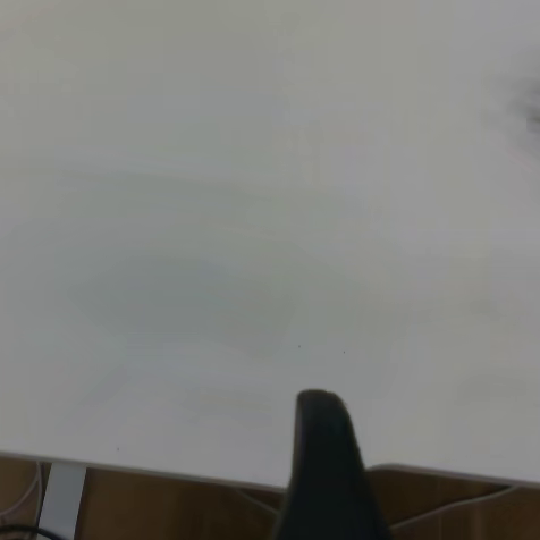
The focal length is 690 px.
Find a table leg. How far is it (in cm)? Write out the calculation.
Pixel: (64, 499)
Opposite edges: (44, 497), (79, 503)
Apparent span = √((79 - 44)² + (503 - 497)²) = 36 px
Actual span ≈ 6.4 cm
Depth = focal length · actual span / apparent span = 690 · 6.4 / 36 = 122.7 cm
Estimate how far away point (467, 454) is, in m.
0.454
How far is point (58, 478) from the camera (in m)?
1.277
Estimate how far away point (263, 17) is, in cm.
61.2
